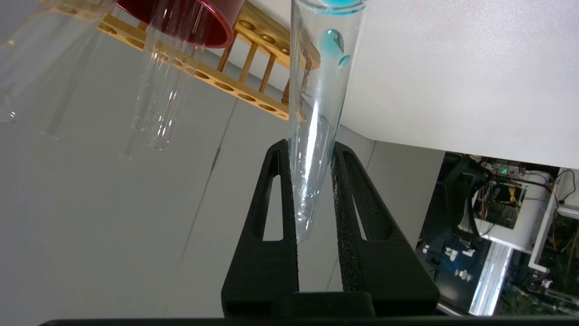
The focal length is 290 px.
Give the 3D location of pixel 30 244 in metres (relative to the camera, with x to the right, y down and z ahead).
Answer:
(-0.378, 0.124, 0.428)

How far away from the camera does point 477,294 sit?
8.488 feet

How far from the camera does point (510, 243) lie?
7.531 feet

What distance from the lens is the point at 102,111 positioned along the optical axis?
0.44 m

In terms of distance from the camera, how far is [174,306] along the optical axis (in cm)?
56.0

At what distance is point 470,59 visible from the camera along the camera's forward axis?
0.866 ft

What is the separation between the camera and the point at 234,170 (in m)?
0.59

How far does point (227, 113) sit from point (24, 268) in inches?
15.50

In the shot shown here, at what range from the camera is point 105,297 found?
19.42 inches

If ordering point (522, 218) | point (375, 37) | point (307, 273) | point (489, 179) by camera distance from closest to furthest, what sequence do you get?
1. point (375, 37)
2. point (307, 273)
3. point (522, 218)
4. point (489, 179)

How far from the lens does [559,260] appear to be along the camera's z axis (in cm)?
226.6

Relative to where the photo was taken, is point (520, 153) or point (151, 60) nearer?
point (151, 60)

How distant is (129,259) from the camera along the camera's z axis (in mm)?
504

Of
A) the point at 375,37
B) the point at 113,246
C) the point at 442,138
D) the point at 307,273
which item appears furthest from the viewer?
the point at 307,273

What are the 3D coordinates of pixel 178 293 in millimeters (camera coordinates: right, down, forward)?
(-209, 255, 560)

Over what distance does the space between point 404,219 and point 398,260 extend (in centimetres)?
95.0

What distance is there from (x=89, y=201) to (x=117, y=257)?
11.1cm

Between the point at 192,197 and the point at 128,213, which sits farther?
the point at 192,197

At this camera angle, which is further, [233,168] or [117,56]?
[233,168]

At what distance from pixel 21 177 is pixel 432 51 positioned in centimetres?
54.3

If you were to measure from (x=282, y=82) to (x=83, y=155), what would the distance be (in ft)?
1.14

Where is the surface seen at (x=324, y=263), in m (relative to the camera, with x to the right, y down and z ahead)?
(0.099, 0.267, 0.757)

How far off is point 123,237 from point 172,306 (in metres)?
0.17
